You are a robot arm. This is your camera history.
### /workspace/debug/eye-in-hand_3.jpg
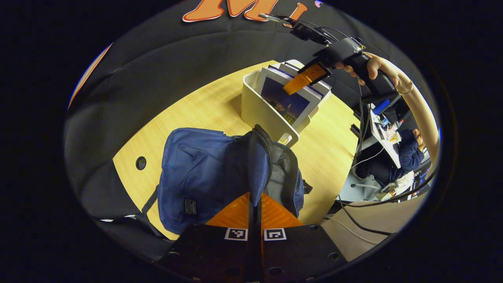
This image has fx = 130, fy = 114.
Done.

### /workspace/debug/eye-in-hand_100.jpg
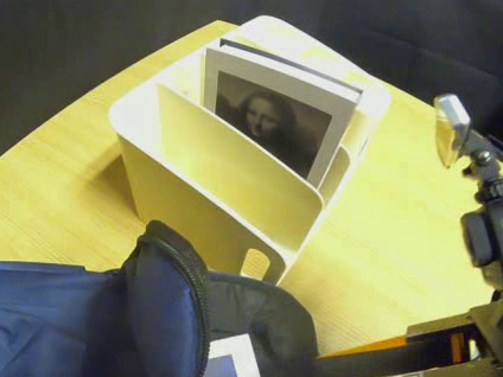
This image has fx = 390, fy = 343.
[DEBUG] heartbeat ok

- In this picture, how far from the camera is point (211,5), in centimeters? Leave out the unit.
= 79.9
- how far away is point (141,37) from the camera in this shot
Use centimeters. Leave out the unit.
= 65.6
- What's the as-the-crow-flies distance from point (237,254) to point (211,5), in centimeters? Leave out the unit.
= 70.3
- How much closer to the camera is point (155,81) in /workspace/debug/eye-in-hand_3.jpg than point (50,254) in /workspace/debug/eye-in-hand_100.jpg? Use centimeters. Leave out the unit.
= 17.5
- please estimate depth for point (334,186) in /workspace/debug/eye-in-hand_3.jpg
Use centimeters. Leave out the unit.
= 38.5
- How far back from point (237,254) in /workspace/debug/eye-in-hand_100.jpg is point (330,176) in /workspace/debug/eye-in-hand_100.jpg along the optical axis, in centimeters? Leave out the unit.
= 8.7
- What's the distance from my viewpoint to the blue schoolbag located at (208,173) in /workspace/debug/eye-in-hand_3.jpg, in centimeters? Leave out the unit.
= 27.0
